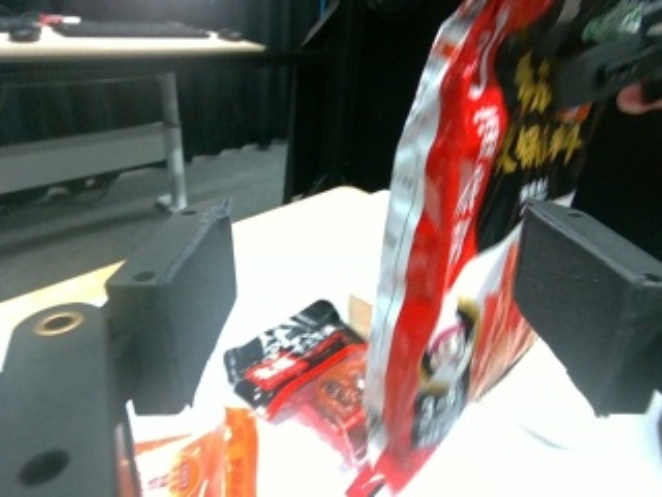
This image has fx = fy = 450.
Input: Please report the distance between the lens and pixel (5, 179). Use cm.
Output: 150.5
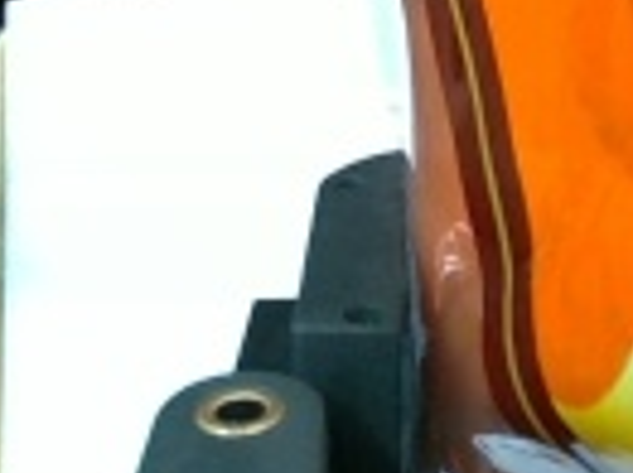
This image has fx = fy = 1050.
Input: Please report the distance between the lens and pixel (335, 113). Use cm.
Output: 44.3
